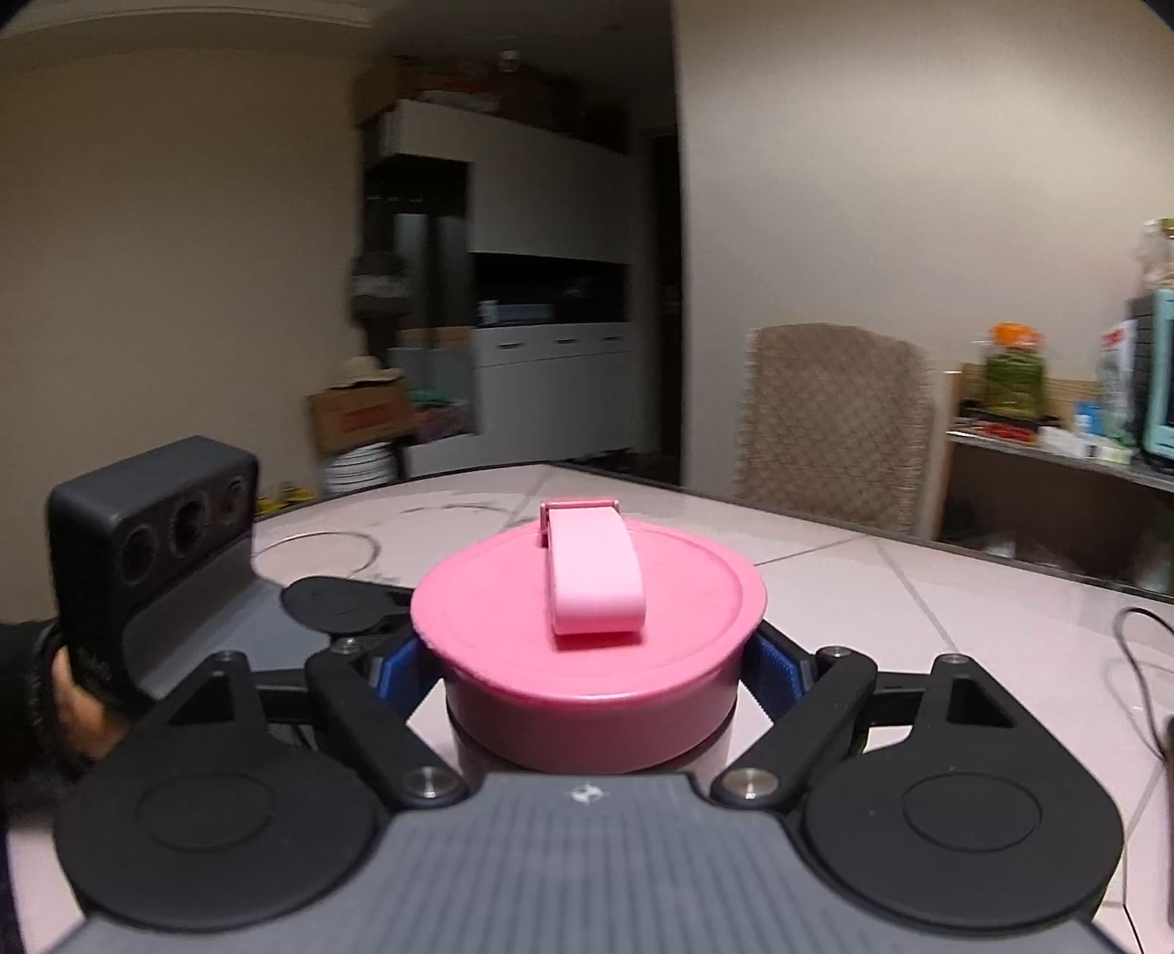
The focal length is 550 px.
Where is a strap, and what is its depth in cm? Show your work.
Location: (592, 572)
Opposite edges: (547, 573), (639, 565)
Size in pixels = sqrt((639 - 547)^2 + (573 - 565)^2) = 92 px
Physical size: about 2.0 cm
Depth = focal length * physical size / size in pixels = 550 * 2.0 / 92 = 12.0 cm
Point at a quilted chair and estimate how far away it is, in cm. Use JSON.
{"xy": [829, 425], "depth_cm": 108.0}
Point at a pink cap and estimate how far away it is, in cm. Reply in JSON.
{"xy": [585, 624], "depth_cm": 11.2}
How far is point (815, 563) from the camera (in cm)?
45.2
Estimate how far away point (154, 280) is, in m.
1.483
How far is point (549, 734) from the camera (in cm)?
10.3
